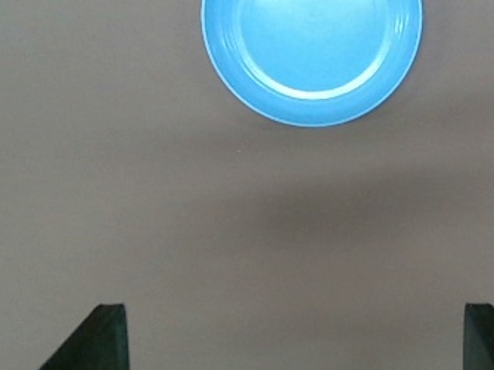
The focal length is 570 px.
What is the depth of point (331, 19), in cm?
53.0
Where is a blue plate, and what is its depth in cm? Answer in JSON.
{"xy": [310, 9], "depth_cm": 52.9}
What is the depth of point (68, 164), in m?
0.561
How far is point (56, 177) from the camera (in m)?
0.563
